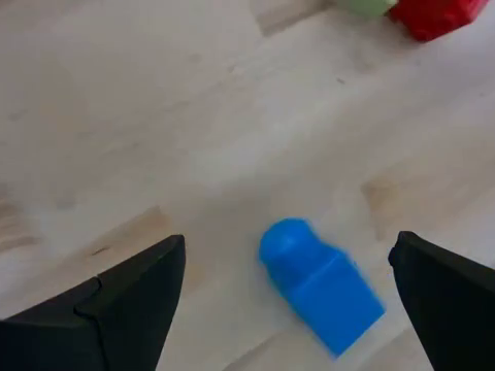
To reach the red block @ 432,17, the blue block @ 318,279 would have to move horizontally in the image, toward the right.
Vertical direction in the photo, the blue block @ 318,279 to the red block @ 432,17: up.
